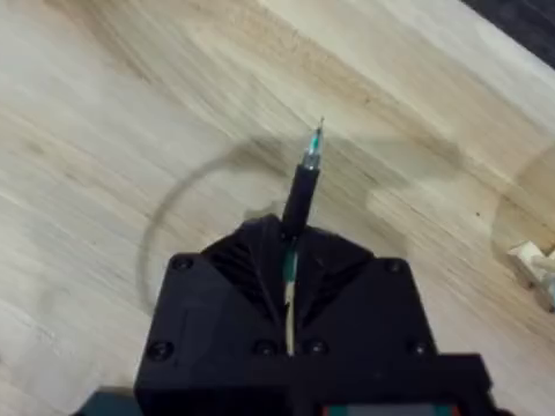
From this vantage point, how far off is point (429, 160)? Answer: Roughly 308mm.
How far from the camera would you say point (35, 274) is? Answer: Close to 297mm.
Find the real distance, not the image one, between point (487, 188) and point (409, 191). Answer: Close to 59mm.
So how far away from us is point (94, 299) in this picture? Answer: About 300mm from the camera.
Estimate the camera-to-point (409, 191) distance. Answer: About 308mm from the camera.
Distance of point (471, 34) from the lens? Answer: Its depth is about 305mm.
